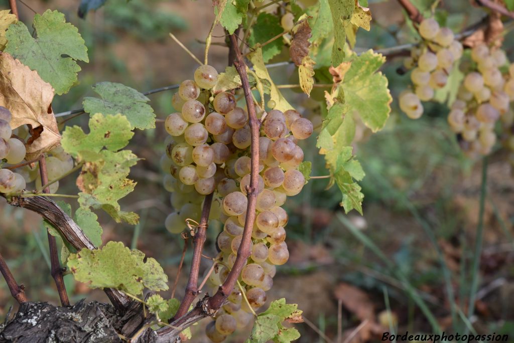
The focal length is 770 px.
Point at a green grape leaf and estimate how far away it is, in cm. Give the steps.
Location: (103, 163)
Opposite edges: (95, 114), (114, 219)
Size in pixels = √((114 − 95)² + (219 − 114)²) = 107 px
Real size ≈ 6.3 cm
Depth = focal length × real size / size in pixels = 770 × 6.3 / 107 = 45.3 cm
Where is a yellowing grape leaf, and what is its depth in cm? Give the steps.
Location: (341, 156)
Opposite edges: (332, 106), (352, 208)
Size in pixels = √((352 − 332)² + (208 − 106)²) = 104 px
Real size ≈ 7.4 cm
Depth = focal length × real size / size in pixels = 770 × 7.4 / 104 = 54.8 cm
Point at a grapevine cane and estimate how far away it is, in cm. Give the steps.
Location: (53, 244)
Opposite edges: (41, 156), (62, 305)
Size in pixels = √((62 − 41)² + (305 − 156)²) = 150 px
Real size ≈ 9.7 cm
Depth = focal length × real size / size in pixels = 770 × 9.7 / 150 = 49.8 cm
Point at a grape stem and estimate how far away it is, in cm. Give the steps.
Location: (250, 190)
Opposite edges: (217, 307), (236, 36)
Size in pixels = √((236 − 217)² + (307 − 36)²) = 272 px
Real size ≈ 16.5 cm
Depth = focal length × real size / size in pixels = 770 × 16.5 / 272 = 46.7 cm
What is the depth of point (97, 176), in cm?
45.4
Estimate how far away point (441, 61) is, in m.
0.696
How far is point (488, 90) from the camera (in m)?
0.748
